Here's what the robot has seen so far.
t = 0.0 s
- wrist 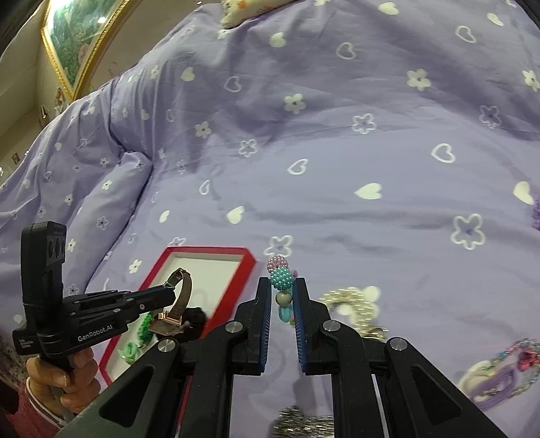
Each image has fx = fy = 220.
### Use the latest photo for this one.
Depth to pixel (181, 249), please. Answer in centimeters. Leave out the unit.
38.9

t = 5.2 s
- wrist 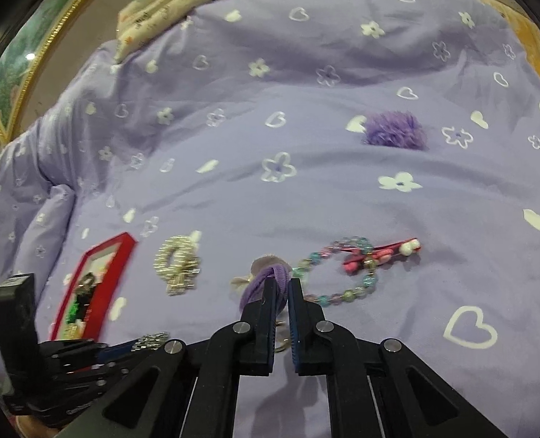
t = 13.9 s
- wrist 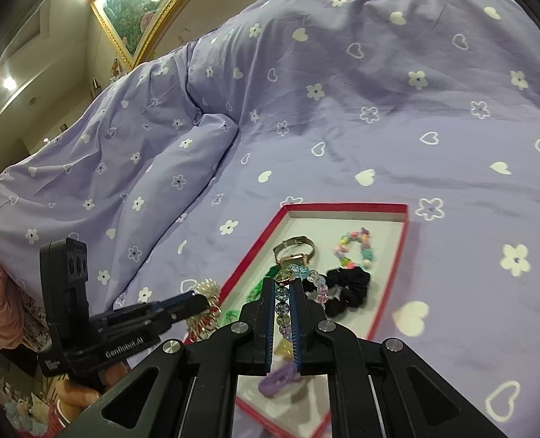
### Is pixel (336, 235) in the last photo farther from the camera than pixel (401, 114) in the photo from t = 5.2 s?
Yes

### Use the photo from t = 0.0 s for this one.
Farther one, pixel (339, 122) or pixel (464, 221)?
pixel (339, 122)

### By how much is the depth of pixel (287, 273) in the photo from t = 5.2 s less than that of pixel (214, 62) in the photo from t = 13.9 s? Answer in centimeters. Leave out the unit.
45.2

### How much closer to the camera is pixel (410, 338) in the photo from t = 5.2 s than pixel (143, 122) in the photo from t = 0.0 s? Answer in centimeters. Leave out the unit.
49.1

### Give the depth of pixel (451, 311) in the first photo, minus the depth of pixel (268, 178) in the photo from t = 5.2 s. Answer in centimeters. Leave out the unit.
-13.5

